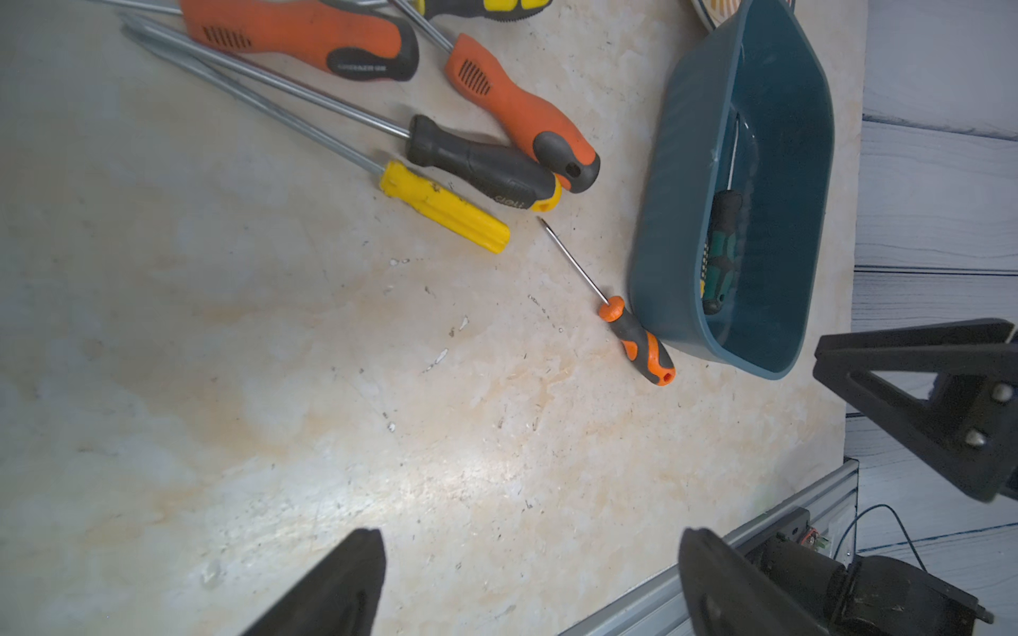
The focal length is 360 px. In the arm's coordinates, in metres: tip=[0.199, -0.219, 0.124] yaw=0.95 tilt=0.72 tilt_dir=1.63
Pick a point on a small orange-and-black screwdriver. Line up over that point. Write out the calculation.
Small orange-and-black screwdriver: at (638, 341)
Going straight down, the gripper lands at: (400, 431)
Gap right in the image ≈ 0.159 m
Gap up in the image ≈ 0.040 m
Image right, in the arm's axes = (cos(yaw), sin(yaw)) = (cos(0.95), sin(0.95)) = (0.582, 0.813)
Image up, in the arm's axes = (-sin(yaw), cos(yaw)) = (-0.813, 0.582)
Move = gap right * image right + gap up * image up = 0.159 * (0.582, 0.813) + 0.040 * (-0.813, 0.582) = (0.060, 0.153) m
New position = tip + move = (0.199, -0.219) + (0.060, 0.153) = (0.259, -0.066) m
Distance to move = sqrt(0.060^2 + 0.153^2) = 0.164 m
Lined up to begin with (within 0.02 m)? 0.164 >= 0.02, so no
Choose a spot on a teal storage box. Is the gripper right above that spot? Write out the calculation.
Teal storage box: at (690, 164)
Going straight down, the gripper lands at: (400, 431)
Gap right in the image ≈ 0.173 m
Gap up in the image ≈ 0.148 m
Image right, in the arm's axes = (cos(yaw), sin(yaw)) = (cos(0.95), sin(0.95)) = (0.582, 0.813)
Image up, in the arm's axes = (-sin(yaw), cos(yaw)) = (-0.813, 0.582)
Move = gap right * image right + gap up * image up = 0.173 * (0.582, 0.813) + 0.148 * (-0.813, 0.582) = (-0.020, 0.227) m
New position = tip + move = (0.199, -0.219) + (-0.020, 0.227) = (0.179, 0.008) m
Distance to move = sqrt((-0.020)^2 + 0.227^2) = 0.228 m
Lined up (within 0.02 m)? 0.228 >= 0.02, so no
